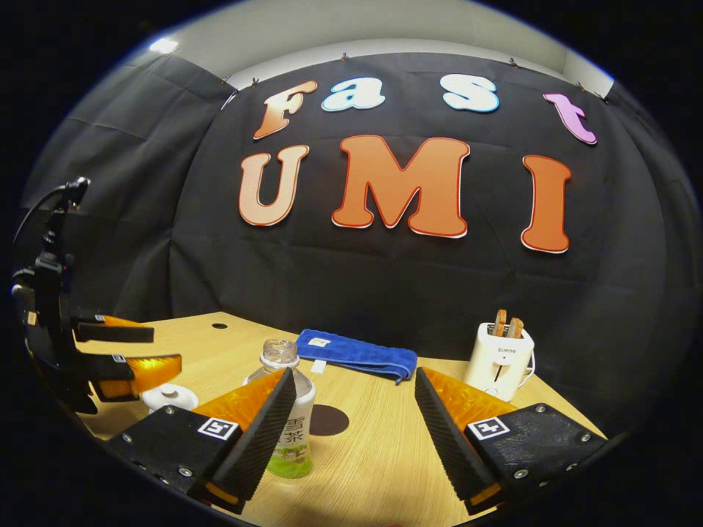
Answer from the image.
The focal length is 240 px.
* **foreground pick, the point at x=260, y=312 vs the point at x=392, y=399:** the point at x=392, y=399
* **the point at x=315, y=266 depth value:** 65.1 centimetres
* **measured depth of the point at x=244, y=200:** 75.2 centimetres
* **camera-to-point at x=367, y=131 distance:** 61.6 centimetres
